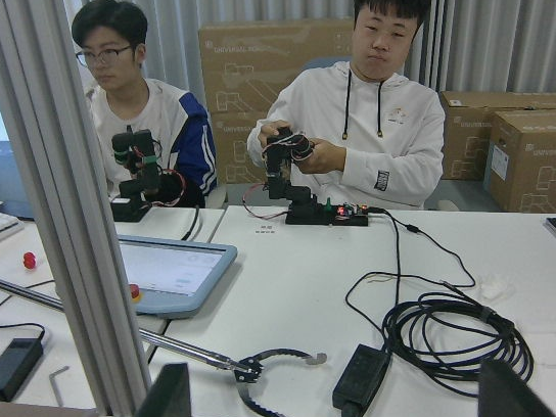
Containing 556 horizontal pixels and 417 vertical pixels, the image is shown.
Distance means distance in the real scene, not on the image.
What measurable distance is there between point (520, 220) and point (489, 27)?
2.298 metres

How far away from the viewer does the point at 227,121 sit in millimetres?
2900

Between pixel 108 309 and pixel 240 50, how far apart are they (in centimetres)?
246.3

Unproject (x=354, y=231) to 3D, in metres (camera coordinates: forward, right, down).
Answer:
(1.083, 0.174, 0.053)

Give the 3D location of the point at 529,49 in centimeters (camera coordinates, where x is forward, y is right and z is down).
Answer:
(295.2, 160.7, -101.5)

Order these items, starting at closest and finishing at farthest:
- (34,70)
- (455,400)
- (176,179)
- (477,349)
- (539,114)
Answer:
(34,70) → (455,400) → (477,349) → (176,179) → (539,114)

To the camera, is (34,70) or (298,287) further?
(298,287)

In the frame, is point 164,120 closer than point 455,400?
No

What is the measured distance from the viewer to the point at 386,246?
102.1 cm

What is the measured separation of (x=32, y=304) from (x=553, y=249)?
1040 millimetres

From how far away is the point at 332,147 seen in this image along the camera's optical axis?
1.322 meters

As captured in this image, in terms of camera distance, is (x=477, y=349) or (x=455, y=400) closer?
(x=455, y=400)

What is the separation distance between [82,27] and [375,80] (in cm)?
82.9

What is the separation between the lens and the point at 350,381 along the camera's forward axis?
26.36 inches

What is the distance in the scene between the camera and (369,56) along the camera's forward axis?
1353mm

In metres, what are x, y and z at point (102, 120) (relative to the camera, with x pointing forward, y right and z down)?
(1.442, -0.525, -0.265)

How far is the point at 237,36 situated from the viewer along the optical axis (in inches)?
106.13

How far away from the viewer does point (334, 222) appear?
3.656 ft

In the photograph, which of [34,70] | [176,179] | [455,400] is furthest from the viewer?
[176,179]

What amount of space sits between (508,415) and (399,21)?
1.342 m

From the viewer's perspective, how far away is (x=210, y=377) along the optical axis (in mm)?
726

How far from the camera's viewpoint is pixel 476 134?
2804 mm

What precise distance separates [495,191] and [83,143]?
8.791ft
